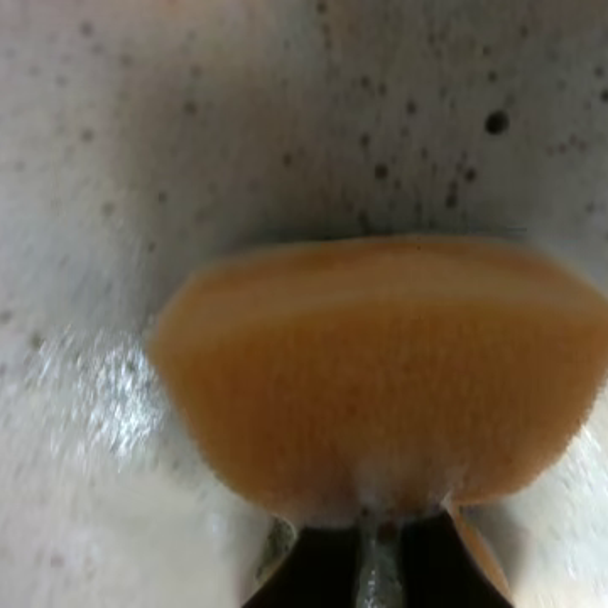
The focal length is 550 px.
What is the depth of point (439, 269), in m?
0.07
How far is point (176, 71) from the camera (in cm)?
8.1
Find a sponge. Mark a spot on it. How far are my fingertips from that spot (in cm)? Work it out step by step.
Where the fingertips would meet: at (375, 499), depth ≈ 9.5 cm
Sponge: at (380, 363), depth ≈ 6.3 cm
Ahead = object depth - fingertip depth = 6.3 - 9.5 = -3.2 cm
Right of the fingertips ≈ 0.1 cm
Down from the fingertips ≈ -2.7 cm
Straight-line distance = sqrt(ahead^2 + right^2 + down^2) = sqrt((-3.2)^2 + 0.1^2 + (-2.7)^2) = 4.2 cm
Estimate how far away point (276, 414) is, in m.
0.06
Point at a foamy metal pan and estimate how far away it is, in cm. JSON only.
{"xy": [88, 142], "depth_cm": 8.3}
